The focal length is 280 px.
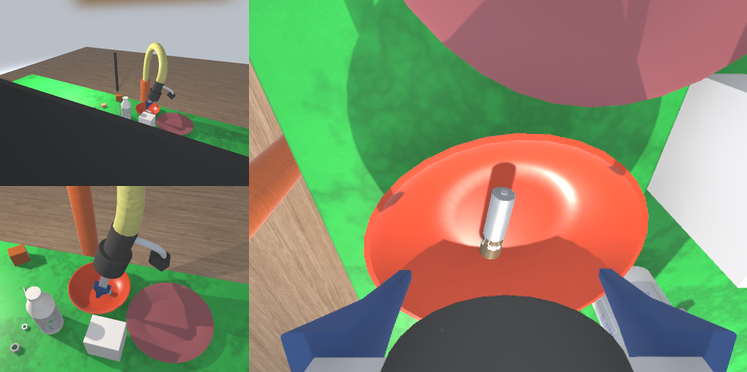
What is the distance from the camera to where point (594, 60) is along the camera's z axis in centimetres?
12.8

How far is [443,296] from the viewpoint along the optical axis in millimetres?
199

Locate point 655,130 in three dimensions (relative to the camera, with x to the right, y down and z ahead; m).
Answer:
(0.093, -0.033, 0.167)

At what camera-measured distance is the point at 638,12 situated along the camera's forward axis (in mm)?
123

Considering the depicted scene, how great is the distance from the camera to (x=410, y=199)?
15.3 cm

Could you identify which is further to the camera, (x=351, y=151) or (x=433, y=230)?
(x=433, y=230)

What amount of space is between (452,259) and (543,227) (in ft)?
0.222

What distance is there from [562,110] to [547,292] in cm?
13.4

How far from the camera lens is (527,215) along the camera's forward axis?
0.619ft

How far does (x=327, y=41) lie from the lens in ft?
0.403

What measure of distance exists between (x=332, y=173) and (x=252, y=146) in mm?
1221

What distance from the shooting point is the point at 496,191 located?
16.8cm

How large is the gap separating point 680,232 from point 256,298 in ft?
6.665

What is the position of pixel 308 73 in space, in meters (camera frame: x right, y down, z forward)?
(-0.086, -0.051, 0.129)

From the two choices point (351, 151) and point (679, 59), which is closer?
point (679, 59)

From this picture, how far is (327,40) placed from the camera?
123mm

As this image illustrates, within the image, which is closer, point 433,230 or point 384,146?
point 384,146

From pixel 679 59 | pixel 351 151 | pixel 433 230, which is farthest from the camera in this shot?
pixel 433 230

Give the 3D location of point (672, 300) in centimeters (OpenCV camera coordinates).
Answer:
(17.3, 11.3, 28.2)

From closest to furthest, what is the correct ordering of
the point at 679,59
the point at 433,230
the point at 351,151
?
the point at 679,59 < the point at 351,151 < the point at 433,230

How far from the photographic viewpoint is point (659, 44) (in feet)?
0.419

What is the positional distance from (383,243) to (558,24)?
0.138 m

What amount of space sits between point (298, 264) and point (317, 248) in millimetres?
154
